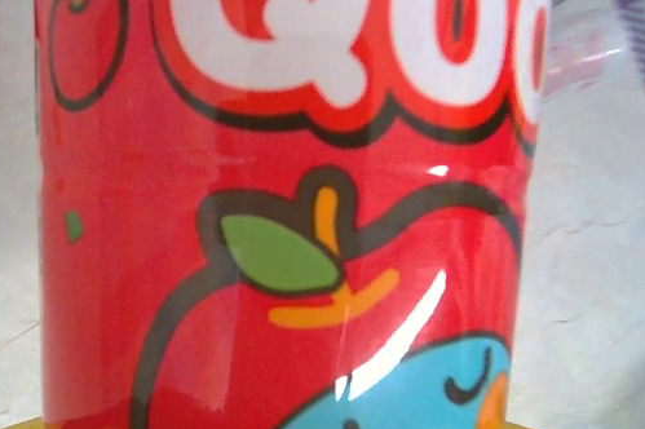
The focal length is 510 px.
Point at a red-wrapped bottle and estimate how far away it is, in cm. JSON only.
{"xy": [283, 250], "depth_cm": 4.8}
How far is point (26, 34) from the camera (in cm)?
24.3
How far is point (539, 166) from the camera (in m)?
0.393
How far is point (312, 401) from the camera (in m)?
0.047
